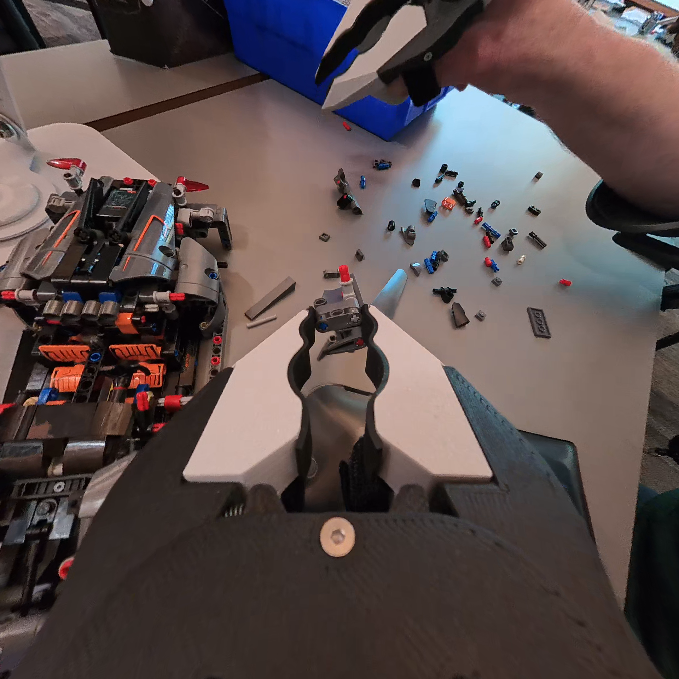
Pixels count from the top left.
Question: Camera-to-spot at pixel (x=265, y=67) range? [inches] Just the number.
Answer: 15.9

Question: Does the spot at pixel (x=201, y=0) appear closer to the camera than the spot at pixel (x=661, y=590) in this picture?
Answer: No

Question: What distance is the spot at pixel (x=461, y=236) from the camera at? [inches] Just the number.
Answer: 12.6

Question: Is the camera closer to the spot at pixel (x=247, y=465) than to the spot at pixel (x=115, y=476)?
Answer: Yes

